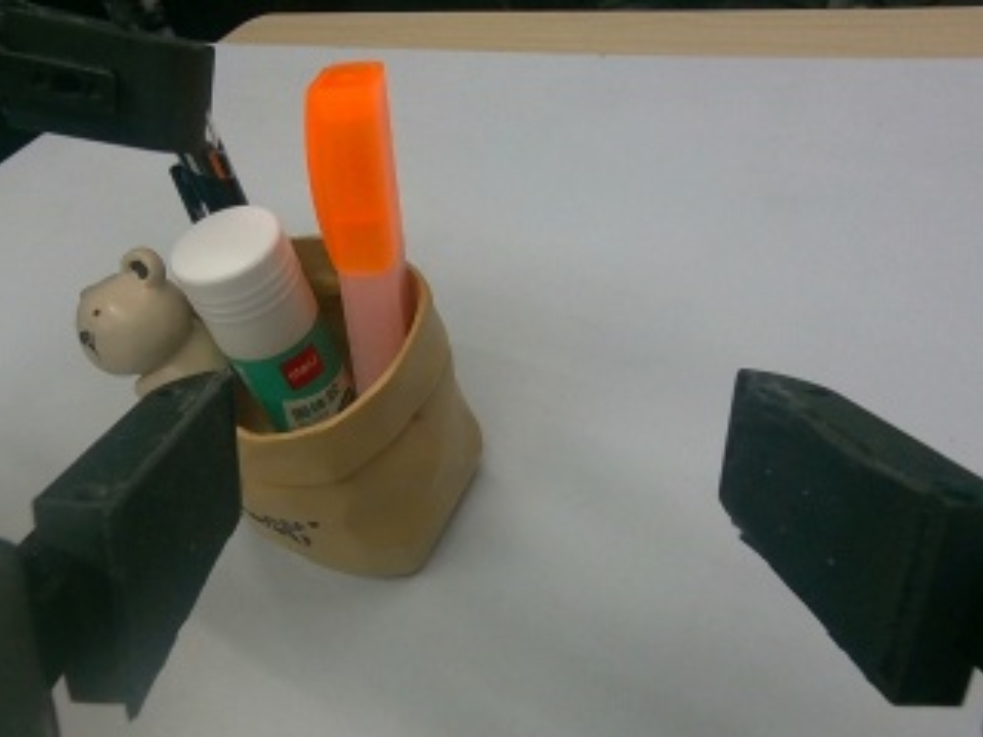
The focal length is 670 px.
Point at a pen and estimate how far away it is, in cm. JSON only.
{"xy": [345, 112], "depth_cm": 12.9}
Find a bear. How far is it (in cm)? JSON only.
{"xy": [142, 333], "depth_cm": 15.1}
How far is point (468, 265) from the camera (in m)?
0.282
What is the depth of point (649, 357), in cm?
22.5
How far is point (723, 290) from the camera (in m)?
0.236
